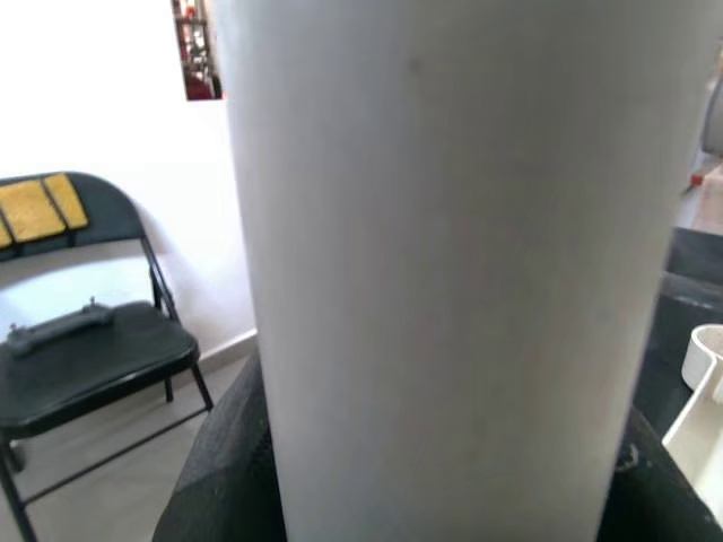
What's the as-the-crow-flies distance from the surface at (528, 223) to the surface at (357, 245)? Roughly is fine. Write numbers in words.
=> eighteen millimetres
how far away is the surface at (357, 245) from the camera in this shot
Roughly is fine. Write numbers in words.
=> forty-nine millimetres
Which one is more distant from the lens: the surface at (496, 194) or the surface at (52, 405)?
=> the surface at (52, 405)
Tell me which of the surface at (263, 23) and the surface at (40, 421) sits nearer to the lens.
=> the surface at (263, 23)
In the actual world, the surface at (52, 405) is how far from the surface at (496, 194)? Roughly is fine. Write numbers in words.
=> one thousand fifty-three millimetres
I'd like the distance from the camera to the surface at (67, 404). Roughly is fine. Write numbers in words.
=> eight hundred seventy-seven millimetres
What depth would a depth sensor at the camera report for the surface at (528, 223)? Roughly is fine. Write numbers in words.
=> forty-seven millimetres
